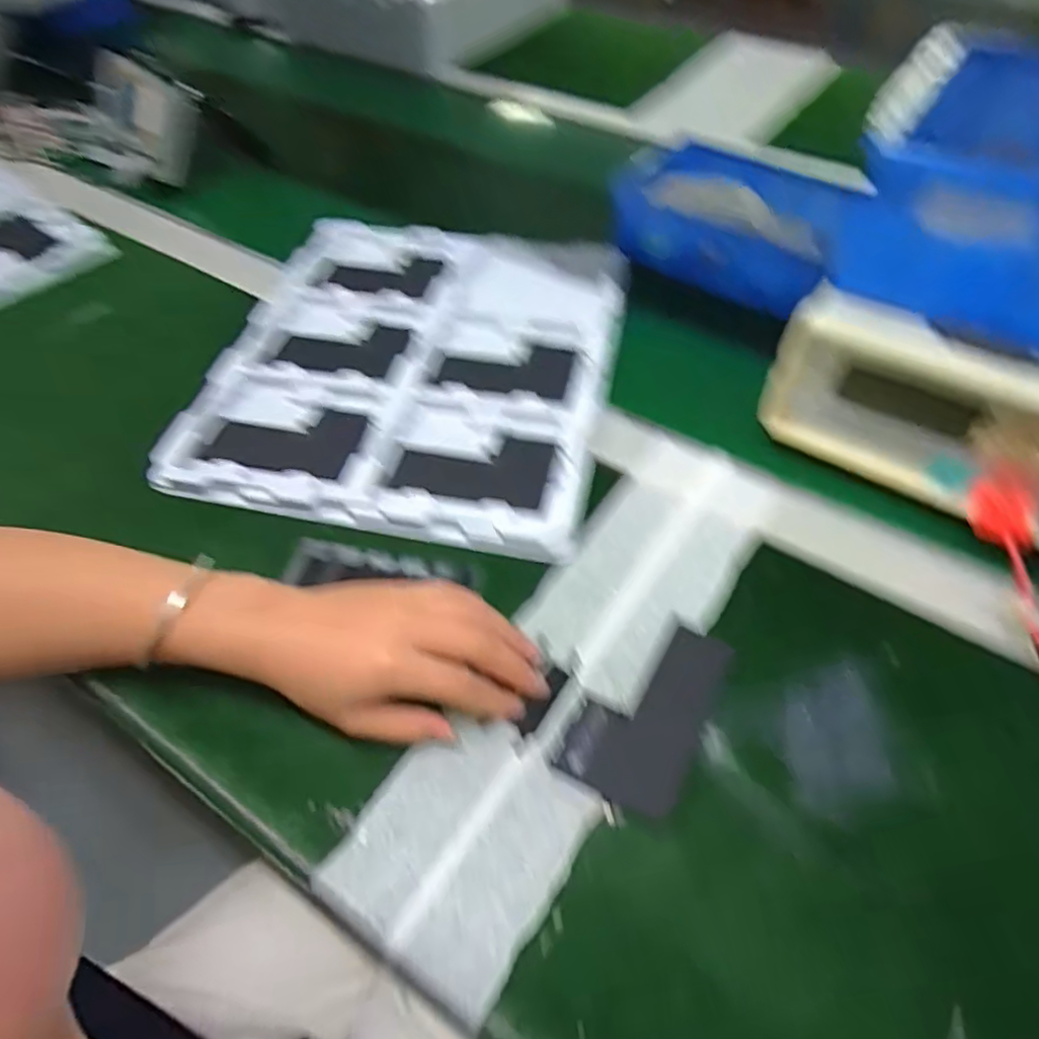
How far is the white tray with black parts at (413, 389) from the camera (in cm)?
51.1
